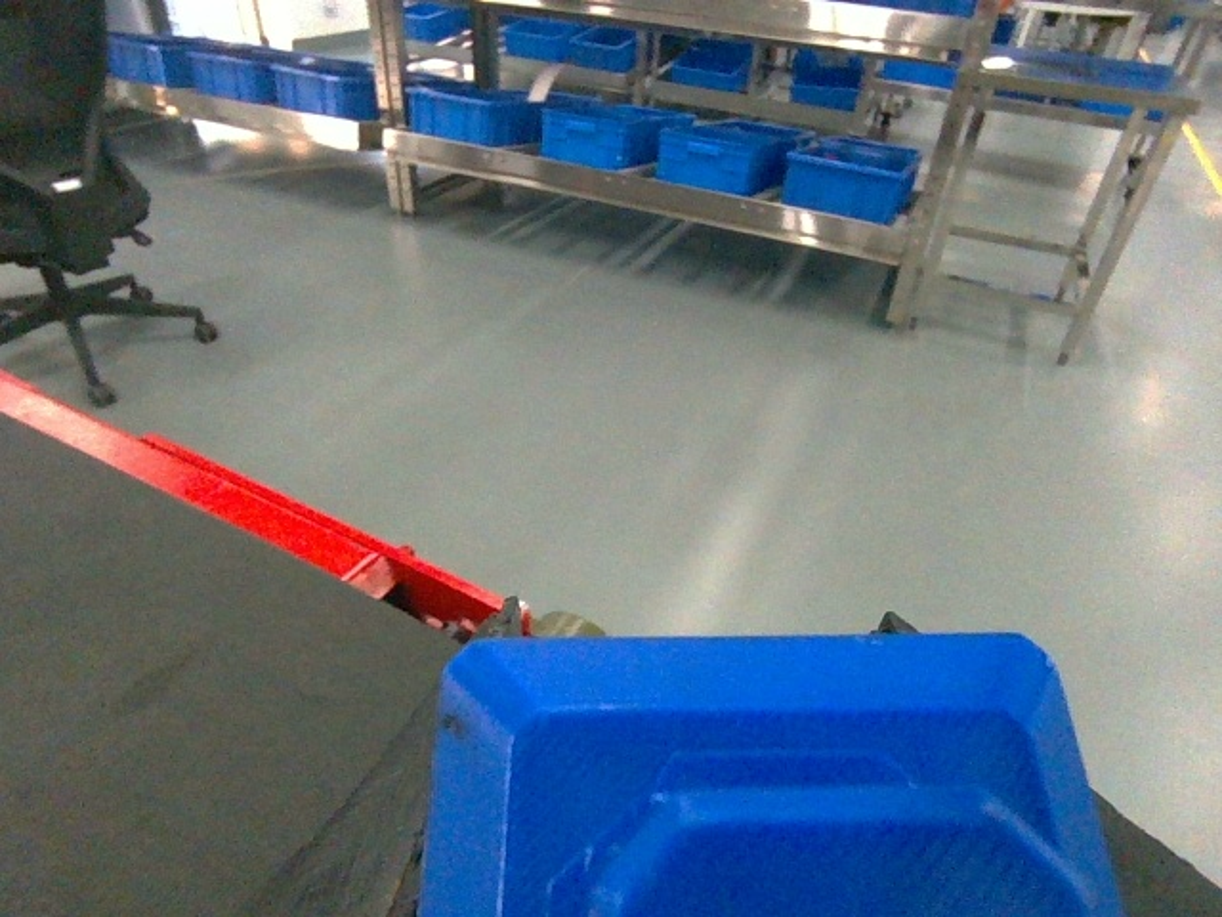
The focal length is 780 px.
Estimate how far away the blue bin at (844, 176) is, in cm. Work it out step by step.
Physical size ≈ 37.3 cm
Opposite edges: (789, 166), (911, 189)
Apparent size = √((911 − 789)² + (189 − 166)²) = 124 px
Depth = focal length × physical size / apparent size = 780 × 37.3 / 124 = 234.6 cm
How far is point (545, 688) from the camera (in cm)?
6.7
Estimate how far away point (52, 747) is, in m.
0.357
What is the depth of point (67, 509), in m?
0.489
